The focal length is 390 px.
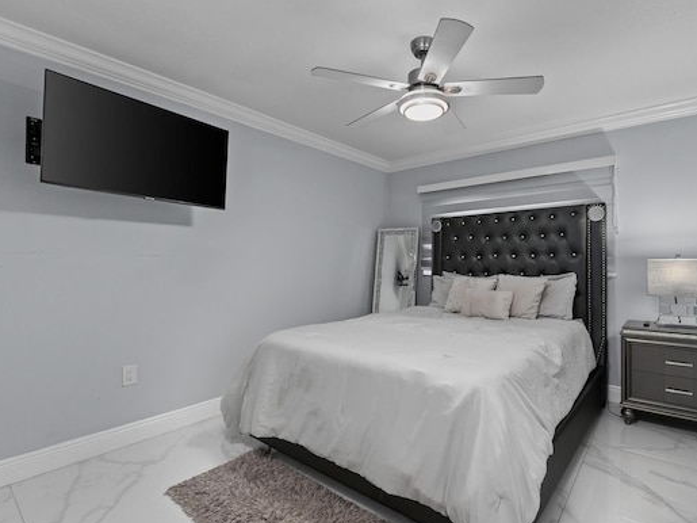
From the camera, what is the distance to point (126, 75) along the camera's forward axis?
2564 mm

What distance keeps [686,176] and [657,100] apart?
0.59 meters

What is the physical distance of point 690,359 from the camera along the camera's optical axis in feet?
7.45

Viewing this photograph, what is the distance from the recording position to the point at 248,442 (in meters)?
2.49

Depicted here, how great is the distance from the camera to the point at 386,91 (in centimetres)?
271

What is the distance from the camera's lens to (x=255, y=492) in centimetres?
191

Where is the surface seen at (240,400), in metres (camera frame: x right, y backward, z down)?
(-0.64, -2.36, 0.83)

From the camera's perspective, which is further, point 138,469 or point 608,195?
point 608,195

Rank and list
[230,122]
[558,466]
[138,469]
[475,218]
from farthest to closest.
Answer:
[475,218] → [230,122] → [138,469] → [558,466]

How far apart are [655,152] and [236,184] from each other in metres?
3.24

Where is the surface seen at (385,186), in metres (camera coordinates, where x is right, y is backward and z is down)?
(0.45, -4.58, -0.89)

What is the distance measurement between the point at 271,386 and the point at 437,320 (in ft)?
4.15

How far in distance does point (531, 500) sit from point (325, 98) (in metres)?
2.68

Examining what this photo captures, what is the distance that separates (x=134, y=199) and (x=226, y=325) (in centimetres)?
109

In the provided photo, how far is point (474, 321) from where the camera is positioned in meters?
2.74

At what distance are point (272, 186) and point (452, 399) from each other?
8.17 feet

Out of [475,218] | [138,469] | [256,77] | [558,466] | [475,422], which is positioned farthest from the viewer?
[475,218]

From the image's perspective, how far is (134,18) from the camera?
206 centimetres

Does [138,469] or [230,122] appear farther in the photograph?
[230,122]

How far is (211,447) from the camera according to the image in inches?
96.7

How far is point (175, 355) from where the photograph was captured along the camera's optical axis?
2.79 m

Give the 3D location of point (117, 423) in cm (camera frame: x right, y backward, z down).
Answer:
(-142, -251, 100)
